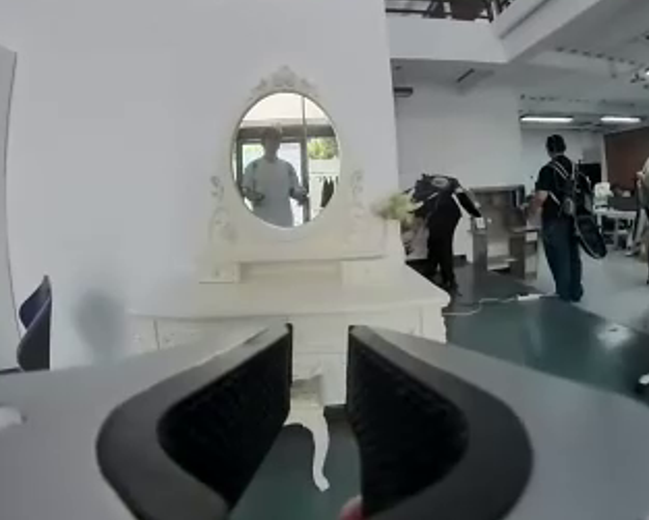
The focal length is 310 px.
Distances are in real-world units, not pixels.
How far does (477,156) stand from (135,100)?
3.96 meters

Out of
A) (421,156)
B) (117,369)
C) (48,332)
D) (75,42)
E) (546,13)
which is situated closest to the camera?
(117,369)

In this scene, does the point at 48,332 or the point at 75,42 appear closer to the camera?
the point at 48,332

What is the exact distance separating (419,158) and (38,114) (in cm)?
374.7

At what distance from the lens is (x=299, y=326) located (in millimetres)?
936

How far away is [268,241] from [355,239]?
359mm

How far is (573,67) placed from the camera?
8.582 feet

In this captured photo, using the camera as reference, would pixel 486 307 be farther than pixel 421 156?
No

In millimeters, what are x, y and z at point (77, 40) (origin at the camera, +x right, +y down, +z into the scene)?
(-1108, -892, 926)

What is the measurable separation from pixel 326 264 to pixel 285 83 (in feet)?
2.47

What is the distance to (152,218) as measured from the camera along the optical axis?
1.20 meters

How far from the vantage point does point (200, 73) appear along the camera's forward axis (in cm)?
108.8

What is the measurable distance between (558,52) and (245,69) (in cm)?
368.3

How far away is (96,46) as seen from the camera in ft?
3.15

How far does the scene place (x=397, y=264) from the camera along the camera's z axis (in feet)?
4.21

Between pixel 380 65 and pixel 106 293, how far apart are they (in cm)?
158.4

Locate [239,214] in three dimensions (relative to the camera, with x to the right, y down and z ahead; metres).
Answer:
(-0.348, -0.178, 1.247)

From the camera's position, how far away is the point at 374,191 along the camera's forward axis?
1.29 meters

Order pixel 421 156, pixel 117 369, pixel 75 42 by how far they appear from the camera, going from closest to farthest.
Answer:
pixel 117 369, pixel 75 42, pixel 421 156

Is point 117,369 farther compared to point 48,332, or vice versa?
point 48,332

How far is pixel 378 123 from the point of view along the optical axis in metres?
1.24

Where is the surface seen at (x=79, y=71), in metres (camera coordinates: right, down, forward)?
(-1.071, -0.745, 0.968)

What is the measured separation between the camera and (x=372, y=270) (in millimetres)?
1145
